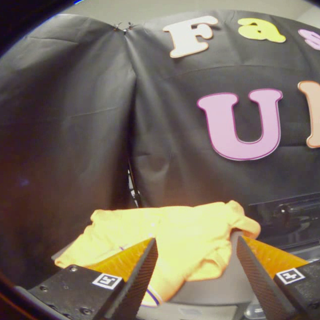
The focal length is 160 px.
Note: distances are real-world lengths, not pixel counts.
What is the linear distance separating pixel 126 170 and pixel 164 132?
226 millimetres

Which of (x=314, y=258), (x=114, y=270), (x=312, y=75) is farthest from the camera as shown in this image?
(x=312, y=75)

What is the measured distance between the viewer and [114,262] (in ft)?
0.291

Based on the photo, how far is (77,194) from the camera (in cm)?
47.9

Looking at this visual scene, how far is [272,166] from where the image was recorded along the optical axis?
0.506 m

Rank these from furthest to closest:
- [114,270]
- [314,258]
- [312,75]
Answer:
[312,75], [314,258], [114,270]

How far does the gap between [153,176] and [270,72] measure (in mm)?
684

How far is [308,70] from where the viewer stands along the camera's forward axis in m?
0.345

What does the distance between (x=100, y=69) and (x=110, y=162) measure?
0.434m

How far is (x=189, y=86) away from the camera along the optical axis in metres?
0.590

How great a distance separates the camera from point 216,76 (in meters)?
0.536

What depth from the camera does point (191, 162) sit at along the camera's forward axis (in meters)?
0.632

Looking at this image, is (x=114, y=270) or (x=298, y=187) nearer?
(x=114, y=270)

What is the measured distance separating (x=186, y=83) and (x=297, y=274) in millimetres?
702

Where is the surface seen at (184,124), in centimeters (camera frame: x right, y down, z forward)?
(9.0, -15.9, 62.5)

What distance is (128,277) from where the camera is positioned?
0.070 metres

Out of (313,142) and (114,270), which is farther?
(313,142)

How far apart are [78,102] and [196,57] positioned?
0.503m

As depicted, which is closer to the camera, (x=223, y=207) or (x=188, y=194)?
(x=223, y=207)

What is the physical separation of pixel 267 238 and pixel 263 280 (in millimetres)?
435

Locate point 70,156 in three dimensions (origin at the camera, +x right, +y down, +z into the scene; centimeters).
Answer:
(-29.5, -2.0, 47.6)

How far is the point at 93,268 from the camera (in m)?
0.077

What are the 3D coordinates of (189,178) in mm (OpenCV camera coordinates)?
(119, 83, 641)
